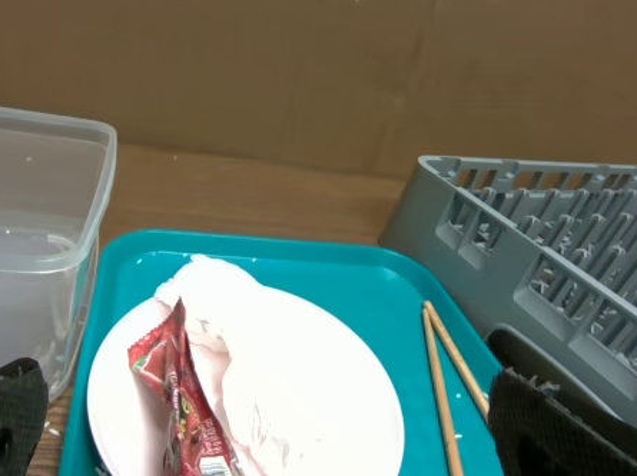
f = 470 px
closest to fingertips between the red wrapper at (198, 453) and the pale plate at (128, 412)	red wrapper
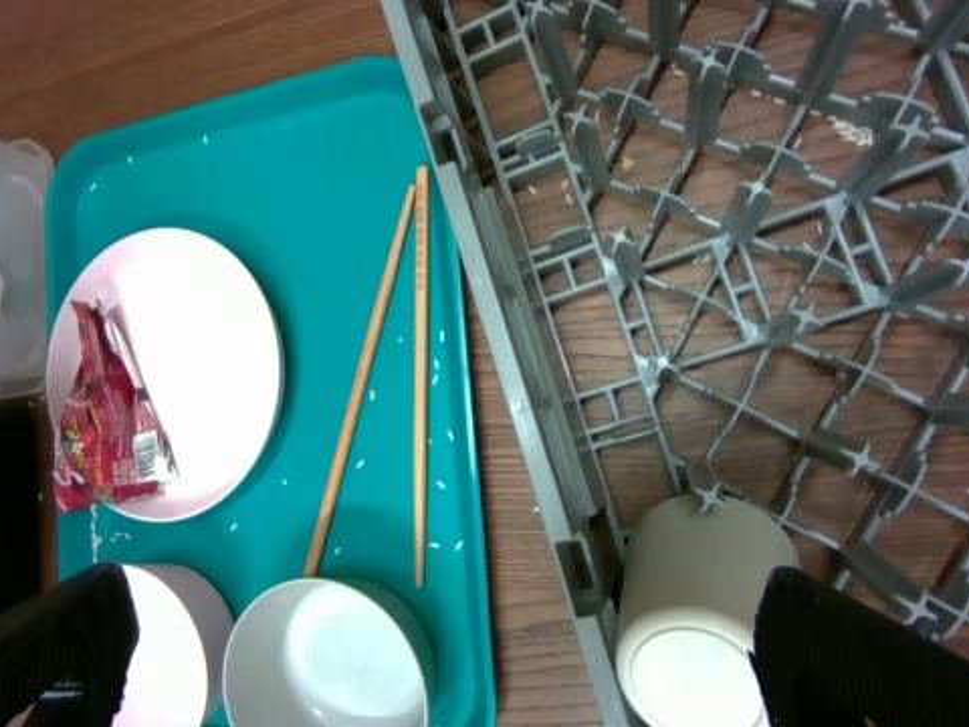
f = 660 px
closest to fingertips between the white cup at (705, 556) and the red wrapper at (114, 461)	white cup
